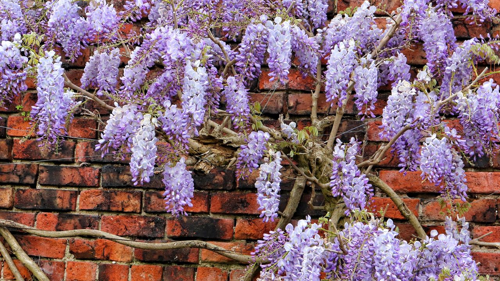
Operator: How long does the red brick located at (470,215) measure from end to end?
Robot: 0.25 m
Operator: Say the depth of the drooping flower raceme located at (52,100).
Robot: 2.13 m
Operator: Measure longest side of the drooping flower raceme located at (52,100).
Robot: 0.27 m
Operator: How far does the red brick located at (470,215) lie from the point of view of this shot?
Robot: 2.44 m
